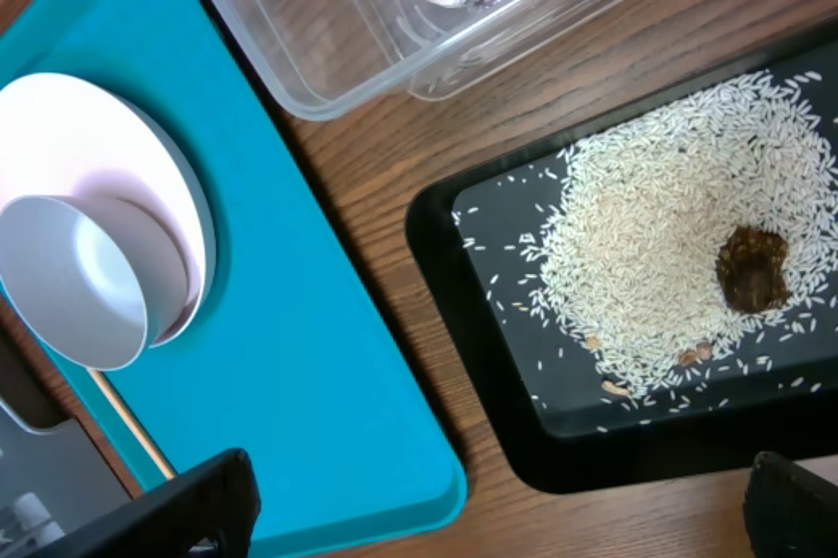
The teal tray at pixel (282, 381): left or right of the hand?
Left.

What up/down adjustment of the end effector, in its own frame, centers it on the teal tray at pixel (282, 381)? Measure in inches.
5.8 in down.

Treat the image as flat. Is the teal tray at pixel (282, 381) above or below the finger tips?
Above.

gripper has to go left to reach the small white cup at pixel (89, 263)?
Yes.

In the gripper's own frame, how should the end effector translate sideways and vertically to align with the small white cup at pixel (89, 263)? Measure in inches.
11.9 in left, 2.8 in down.

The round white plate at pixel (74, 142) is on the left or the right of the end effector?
Left.

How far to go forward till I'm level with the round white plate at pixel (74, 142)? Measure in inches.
~11.2 in.

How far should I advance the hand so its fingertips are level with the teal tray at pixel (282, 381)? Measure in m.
~0.244 m.

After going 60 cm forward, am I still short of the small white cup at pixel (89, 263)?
No.

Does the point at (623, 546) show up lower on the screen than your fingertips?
Yes.

